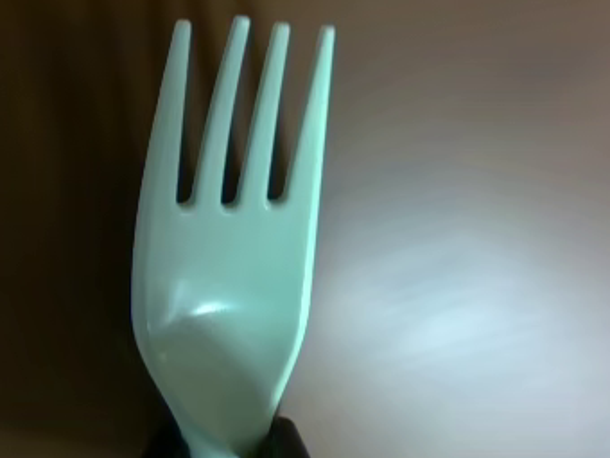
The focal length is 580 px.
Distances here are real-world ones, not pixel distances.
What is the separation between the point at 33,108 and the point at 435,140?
0.184 feet

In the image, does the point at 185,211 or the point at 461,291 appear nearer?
the point at 185,211

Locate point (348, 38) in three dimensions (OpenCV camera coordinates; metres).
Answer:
(0.005, -0.025, 0.079)

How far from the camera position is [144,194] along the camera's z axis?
0.075 meters

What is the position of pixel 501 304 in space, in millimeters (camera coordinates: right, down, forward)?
(31, 12, 97)

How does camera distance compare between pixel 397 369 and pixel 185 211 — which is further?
pixel 397 369

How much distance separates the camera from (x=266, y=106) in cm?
7.5

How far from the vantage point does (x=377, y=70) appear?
8.1 centimetres

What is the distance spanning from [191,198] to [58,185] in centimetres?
2.1

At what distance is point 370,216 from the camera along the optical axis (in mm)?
87

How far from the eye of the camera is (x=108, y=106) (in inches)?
3.04

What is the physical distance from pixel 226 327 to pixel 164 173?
23mm

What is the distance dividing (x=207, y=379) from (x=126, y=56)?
0.151ft

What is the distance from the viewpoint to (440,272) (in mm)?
93

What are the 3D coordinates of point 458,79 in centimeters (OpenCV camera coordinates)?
(2.0, -2.0, 8.4)

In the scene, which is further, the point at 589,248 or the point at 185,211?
the point at 589,248

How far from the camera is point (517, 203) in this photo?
0.092 meters

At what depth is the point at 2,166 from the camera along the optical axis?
7.8 centimetres

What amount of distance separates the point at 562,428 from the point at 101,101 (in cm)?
9.5

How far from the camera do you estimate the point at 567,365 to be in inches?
4.08

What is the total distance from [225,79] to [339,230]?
2.8cm
